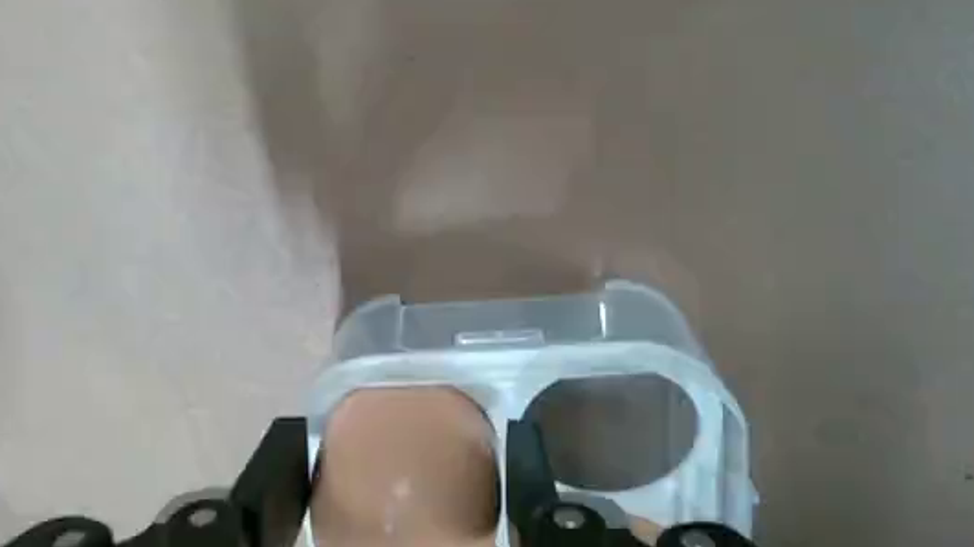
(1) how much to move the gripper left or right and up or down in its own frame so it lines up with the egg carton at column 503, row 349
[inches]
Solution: right: 0.8 in; up: 0.9 in
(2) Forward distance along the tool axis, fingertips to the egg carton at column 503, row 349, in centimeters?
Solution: 0.6 cm
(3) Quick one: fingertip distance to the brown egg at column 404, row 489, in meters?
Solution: 0.019 m
